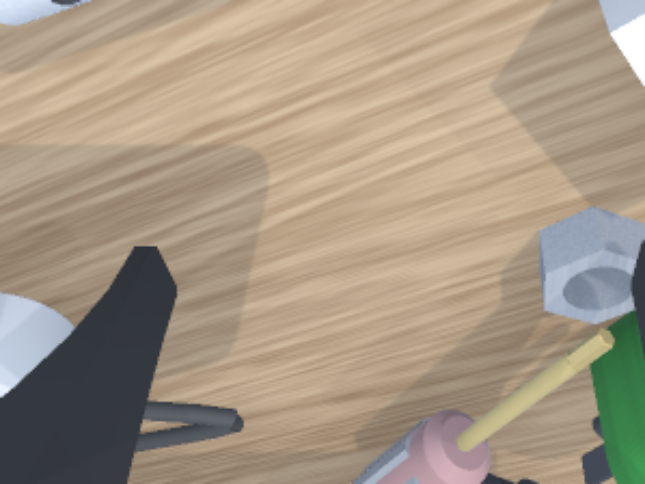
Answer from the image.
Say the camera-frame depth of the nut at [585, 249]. 4.4 inches, roughly.
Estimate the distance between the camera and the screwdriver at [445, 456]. Around 6.4 inches.
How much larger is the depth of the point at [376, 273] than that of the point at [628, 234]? Around 0.9 inches deeper.
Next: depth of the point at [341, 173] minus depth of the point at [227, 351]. Close to -1.8 inches.
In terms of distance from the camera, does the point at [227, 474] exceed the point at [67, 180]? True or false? True
